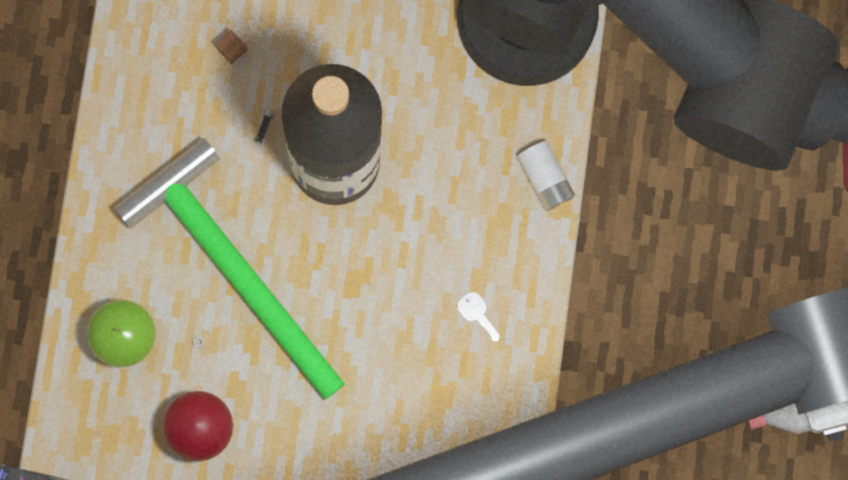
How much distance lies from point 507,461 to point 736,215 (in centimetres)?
153.1

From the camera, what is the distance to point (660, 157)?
2980 millimetres

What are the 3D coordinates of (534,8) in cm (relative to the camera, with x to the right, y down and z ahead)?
(9.8, -20.5, 184.4)

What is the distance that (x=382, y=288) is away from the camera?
202.6cm

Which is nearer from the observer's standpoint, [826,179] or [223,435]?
[223,435]

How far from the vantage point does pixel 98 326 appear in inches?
77.10

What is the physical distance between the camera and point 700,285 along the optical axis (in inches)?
116.34

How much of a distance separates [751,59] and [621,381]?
1251 mm

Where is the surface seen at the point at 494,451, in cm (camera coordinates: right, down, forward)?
(5.1, 15.3, 150.7)

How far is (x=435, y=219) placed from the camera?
6.686ft

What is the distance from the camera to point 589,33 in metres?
2.033

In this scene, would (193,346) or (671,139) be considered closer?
(193,346)

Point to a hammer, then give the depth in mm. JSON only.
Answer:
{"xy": [227, 257], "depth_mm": 2001}

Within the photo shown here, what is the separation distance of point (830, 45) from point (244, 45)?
0.589 meters

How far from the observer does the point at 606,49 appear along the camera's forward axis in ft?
9.843

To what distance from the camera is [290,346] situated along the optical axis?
1992 millimetres

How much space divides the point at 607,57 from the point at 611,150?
0.136 meters

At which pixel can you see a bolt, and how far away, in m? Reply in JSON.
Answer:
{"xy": [264, 124], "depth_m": 2.037}

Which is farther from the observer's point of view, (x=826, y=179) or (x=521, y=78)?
(x=826, y=179)
